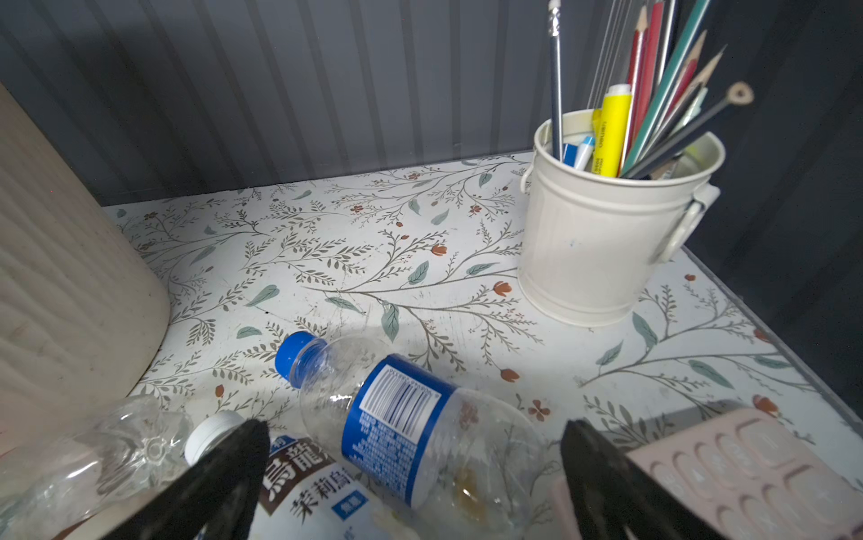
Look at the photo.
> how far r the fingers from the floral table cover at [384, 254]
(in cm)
Approx. 22.6 centimetres.
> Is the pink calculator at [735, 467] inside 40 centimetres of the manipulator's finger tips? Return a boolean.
True
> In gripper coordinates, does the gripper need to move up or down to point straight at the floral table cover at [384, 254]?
Down.
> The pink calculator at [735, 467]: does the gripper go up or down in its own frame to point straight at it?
Down.
